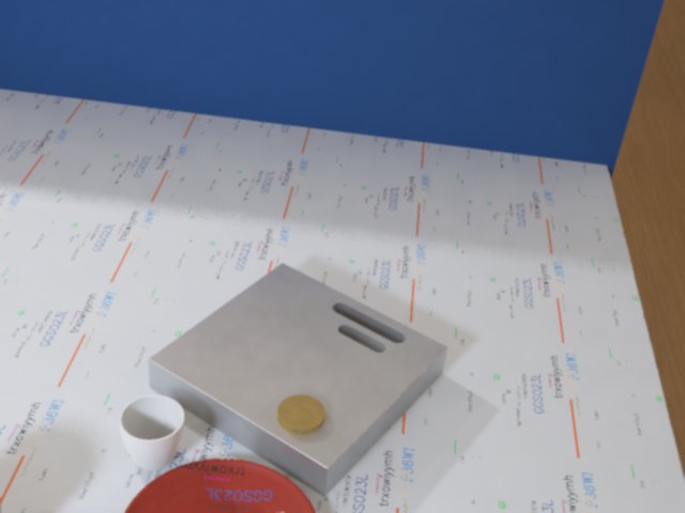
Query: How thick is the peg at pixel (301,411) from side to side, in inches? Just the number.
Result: 1.7
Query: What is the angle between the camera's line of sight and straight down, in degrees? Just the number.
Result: 54
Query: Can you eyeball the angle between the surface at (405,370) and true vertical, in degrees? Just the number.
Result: 90
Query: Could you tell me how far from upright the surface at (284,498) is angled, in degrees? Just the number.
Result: 68
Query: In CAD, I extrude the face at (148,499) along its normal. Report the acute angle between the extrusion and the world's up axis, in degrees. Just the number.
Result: 25
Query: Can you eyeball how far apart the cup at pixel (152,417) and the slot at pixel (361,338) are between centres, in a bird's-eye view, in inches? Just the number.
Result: 9.1
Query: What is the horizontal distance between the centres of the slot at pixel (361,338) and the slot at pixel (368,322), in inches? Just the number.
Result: 1.0
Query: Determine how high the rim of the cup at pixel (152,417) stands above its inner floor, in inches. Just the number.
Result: 1.8
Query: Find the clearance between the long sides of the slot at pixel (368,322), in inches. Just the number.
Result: 0.7
